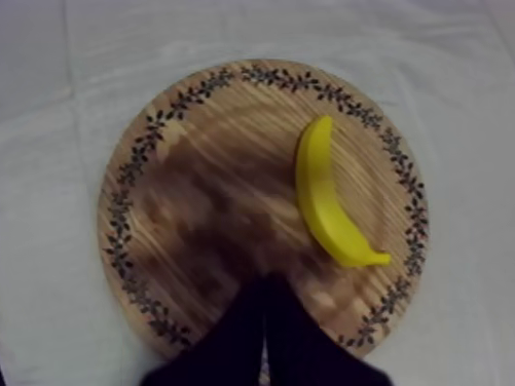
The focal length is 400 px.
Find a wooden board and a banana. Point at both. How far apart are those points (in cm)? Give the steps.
Wooden board: pixel (204, 133), depth ≈ 35.5 cm
Banana: pixel (323, 200), depth ≈ 33.3 cm
Gap in the image plane ≈ 12.1 cm
Depth gap = 35.5 − 33.3 = 2.2 cm
Straight-line distance = √(gap in the image plane² + depth gap²) = √(12.1² + 2.2²) = 12.3 cm
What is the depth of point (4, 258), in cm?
30.1
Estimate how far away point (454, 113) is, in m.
0.41
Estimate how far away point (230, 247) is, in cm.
34.3
